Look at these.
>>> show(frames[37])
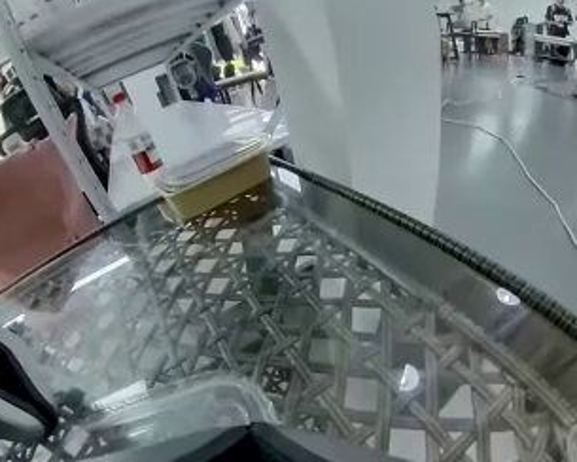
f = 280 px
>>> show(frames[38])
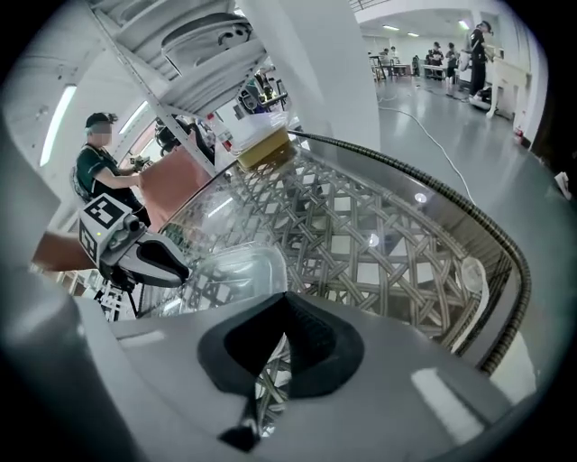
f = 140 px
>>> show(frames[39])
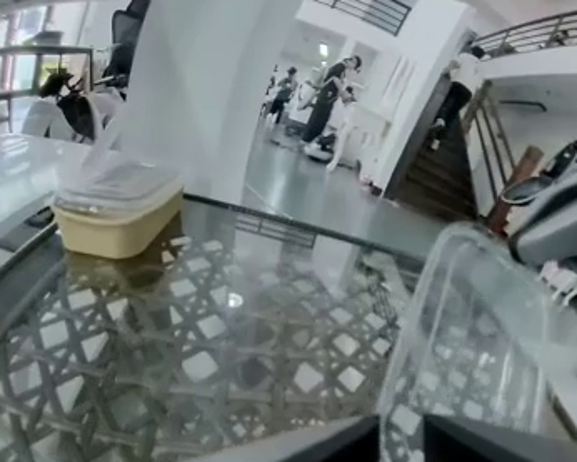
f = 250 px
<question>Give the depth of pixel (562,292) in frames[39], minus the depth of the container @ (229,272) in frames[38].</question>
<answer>145.4 cm</answer>
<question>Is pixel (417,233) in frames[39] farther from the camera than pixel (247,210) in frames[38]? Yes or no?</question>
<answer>Yes</answer>
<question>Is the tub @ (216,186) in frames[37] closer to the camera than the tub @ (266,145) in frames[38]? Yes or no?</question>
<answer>No</answer>
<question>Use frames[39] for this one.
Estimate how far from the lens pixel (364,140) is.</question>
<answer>About 310.9 cm</answer>
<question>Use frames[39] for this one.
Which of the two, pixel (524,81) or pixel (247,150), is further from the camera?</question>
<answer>Pixel (524,81)</answer>
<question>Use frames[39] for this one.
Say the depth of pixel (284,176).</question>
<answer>About 211.8 cm</answer>
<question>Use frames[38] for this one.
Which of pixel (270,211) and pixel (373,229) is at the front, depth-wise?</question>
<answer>Pixel (373,229)</answer>
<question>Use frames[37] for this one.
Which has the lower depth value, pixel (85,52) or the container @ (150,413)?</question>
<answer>The container @ (150,413)</answer>
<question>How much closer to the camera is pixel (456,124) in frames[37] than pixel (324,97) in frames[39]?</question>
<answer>211.4 cm</answer>
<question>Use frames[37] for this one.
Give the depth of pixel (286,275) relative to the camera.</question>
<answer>About 26.0 cm</answer>
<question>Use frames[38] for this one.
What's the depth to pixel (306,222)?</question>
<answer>About 17.8 cm</answer>
